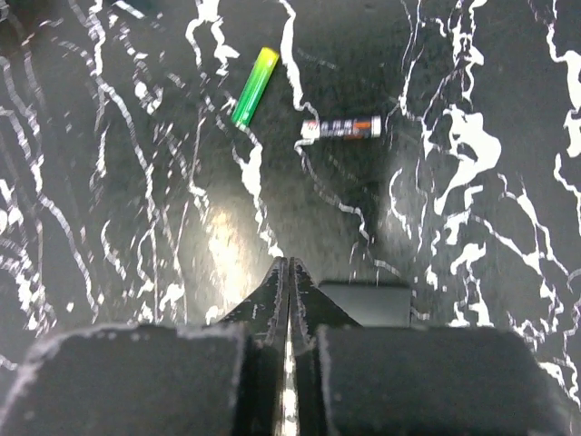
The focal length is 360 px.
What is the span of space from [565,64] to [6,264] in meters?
0.37

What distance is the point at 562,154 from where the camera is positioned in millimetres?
188

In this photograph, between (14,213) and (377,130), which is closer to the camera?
(377,130)

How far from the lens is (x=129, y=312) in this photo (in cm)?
24.8

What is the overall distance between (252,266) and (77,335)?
0.19 m

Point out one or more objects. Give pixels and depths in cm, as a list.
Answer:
- tabletop (127, 209): 23.2 cm

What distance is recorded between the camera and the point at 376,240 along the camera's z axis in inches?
8.36

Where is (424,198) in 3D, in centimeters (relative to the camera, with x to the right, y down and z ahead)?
(7.5, -1.3, 20.3)

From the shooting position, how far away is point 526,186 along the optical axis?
0.19 metres

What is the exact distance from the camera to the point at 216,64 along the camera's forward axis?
0.670ft

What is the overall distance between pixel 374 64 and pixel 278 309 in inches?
6.13

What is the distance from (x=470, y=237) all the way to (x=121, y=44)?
235 mm

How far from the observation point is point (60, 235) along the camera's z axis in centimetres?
24.3

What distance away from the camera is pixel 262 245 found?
22.3 cm

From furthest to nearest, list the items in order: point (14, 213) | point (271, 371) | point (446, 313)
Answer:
1. point (14, 213)
2. point (446, 313)
3. point (271, 371)

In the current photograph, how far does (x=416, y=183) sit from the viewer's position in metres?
0.20

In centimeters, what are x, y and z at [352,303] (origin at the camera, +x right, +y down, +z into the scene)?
(3.7, 5.1, 22.3)

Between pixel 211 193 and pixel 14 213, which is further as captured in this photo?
pixel 14 213
